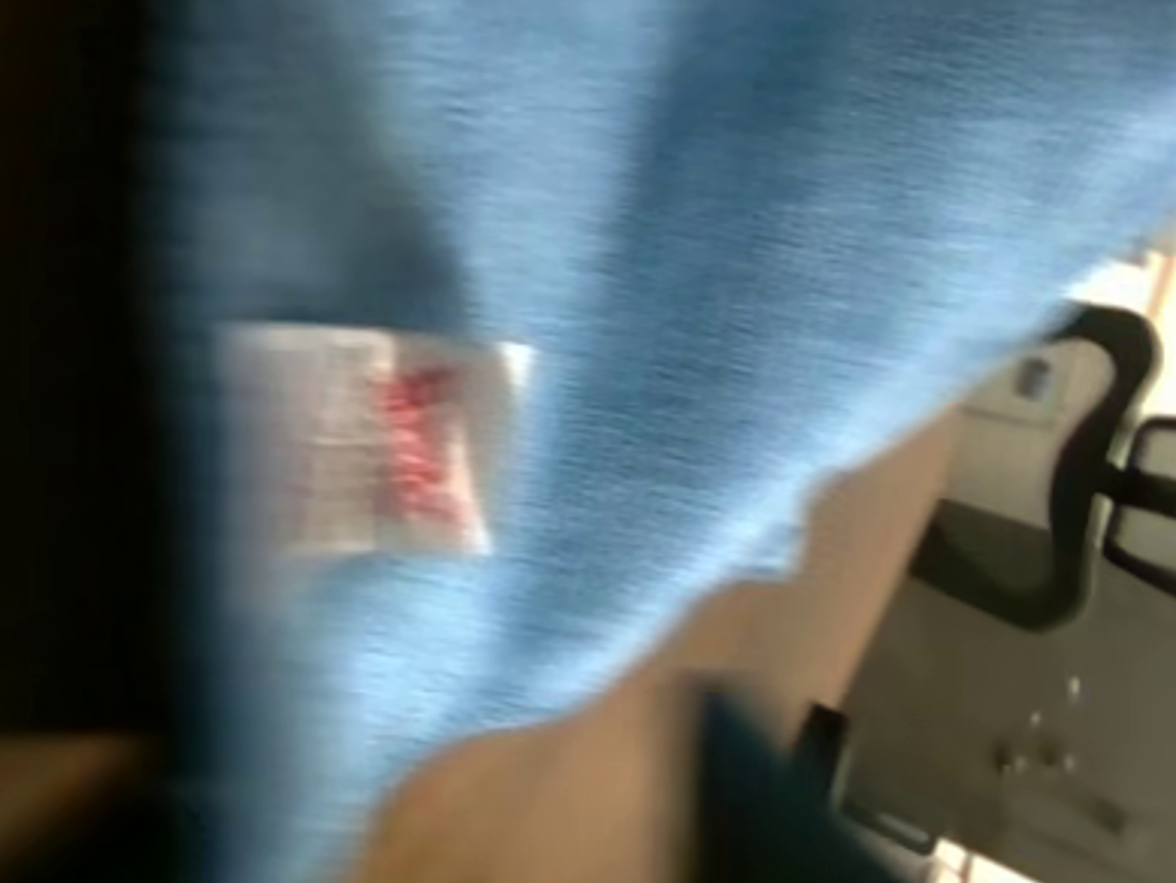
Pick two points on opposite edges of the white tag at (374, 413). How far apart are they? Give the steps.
Real size ≈ 2.2 cm
Opposite edges: (365, 550), (380, 329)
Apparent size = sqrt((380 - 365)^2 + (550 - 329)^2) = 222 px
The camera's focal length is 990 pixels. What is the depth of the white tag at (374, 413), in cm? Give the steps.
Distance from the camera = focal length * real size / apparent size = 990 * 2.2 / 222 = 9.8 cm
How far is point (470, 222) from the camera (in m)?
0.099
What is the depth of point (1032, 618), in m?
1.555
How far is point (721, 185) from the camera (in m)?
0.125
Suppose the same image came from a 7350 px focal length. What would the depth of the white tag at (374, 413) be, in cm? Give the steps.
Distance from the camera = focal length * real size / apparent size = 7350 * 2.2 / 222 = 72.8 cm
